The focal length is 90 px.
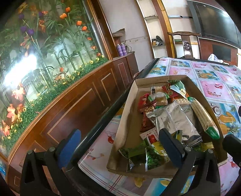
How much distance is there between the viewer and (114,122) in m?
0.24

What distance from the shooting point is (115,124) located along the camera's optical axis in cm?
23.6

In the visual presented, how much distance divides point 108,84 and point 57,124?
0.85m

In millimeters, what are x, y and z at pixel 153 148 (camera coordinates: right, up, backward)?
(43, -60, -104)

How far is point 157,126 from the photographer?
153mm

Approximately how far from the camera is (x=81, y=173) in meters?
0.14

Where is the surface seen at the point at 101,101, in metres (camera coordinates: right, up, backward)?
(-0.238, 0.006, -1.169)

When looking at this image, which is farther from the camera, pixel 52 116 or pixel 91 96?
pixel 91 96

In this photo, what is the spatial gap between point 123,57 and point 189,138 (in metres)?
1.46

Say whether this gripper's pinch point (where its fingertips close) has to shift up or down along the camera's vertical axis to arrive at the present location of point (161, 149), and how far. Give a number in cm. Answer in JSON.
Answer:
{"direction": "down", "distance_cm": 3.2}

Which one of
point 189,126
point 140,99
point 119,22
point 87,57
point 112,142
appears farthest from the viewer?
point 119,22

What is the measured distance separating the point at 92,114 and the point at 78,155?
0.89 metres

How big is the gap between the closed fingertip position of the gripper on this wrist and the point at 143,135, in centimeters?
7.4

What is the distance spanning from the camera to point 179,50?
1150mm

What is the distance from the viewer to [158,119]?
157mm

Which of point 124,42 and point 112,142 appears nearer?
point 112,142

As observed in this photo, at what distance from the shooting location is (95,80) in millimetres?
1059

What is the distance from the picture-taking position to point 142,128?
19.4 centimetres

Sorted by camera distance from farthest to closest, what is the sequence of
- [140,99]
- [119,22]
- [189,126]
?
1. [119,22]
2. [140,99]
3. [189,126]

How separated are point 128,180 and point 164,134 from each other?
0.349ft

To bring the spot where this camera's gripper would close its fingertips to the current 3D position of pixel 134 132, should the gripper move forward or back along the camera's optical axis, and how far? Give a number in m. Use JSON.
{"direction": "forward", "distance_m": 0.068}

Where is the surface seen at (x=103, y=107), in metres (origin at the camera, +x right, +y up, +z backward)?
(-0.213, -0.075, -1.208)

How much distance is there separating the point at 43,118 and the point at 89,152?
658mm

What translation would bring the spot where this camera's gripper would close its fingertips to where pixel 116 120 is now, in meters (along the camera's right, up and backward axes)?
(-0.010, -0.017, -0.117)

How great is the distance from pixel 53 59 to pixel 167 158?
102.9 centimetres

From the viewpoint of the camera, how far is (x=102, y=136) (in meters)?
0.21

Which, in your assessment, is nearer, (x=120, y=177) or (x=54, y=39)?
(x=120, y=177)
